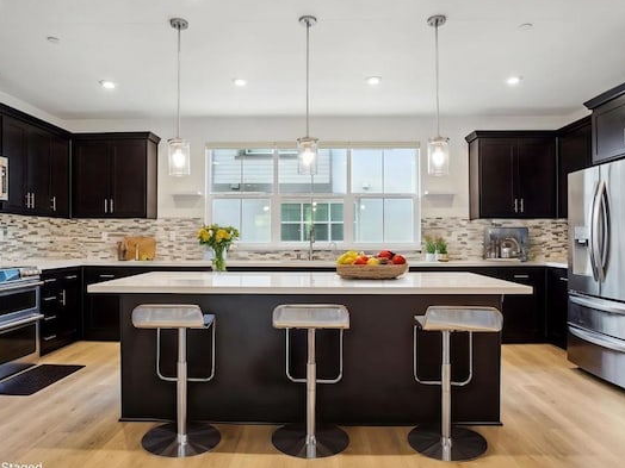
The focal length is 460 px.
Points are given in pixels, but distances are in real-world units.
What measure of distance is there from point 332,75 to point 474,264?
2.54m

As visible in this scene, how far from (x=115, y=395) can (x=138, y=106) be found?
3.28m

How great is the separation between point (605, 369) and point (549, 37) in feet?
8.53

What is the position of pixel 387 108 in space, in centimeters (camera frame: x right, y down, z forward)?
(86, -145, 532)

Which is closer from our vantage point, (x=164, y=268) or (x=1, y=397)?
(x=1, y=397)

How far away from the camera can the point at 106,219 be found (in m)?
5.78

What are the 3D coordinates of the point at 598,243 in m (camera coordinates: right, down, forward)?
(2.26, 0.08, 3.62)

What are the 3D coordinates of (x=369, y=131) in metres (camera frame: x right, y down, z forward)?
(0.71, -1.28, 5.74)

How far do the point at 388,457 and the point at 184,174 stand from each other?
2210 millimetres

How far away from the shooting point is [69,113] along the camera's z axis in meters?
5.54

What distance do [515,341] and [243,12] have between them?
4302 mm

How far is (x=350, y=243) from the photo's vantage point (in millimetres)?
5727

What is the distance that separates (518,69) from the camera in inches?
161

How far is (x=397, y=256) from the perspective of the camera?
304cm

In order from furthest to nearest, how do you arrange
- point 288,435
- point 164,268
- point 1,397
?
point 164,268
point 1,397
point 288,435

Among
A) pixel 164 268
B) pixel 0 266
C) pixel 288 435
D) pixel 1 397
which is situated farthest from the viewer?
pixel 164 268

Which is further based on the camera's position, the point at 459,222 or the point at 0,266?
the point at 459,222

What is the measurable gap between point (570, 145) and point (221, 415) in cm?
460

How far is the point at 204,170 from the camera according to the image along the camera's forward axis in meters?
5.76

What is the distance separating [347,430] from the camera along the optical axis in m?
2.75

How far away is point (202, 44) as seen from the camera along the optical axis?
11.9 feet

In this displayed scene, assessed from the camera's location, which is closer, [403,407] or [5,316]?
[403,407]

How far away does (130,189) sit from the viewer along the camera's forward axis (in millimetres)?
5501
